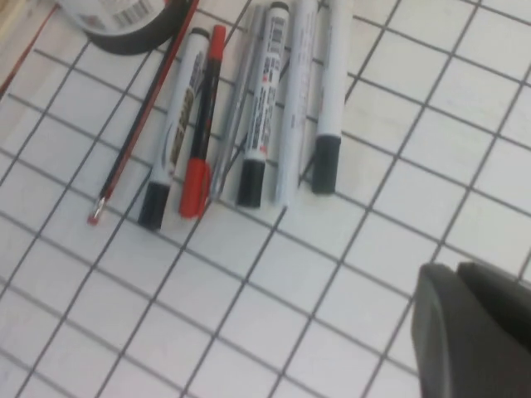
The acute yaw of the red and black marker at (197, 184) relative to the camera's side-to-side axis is 82 degrees.
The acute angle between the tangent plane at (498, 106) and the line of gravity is 90 degrees.
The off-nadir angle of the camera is 16 degrees.
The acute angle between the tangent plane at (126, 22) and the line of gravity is 1 degree.
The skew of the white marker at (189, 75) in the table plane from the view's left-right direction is 77 degrees.
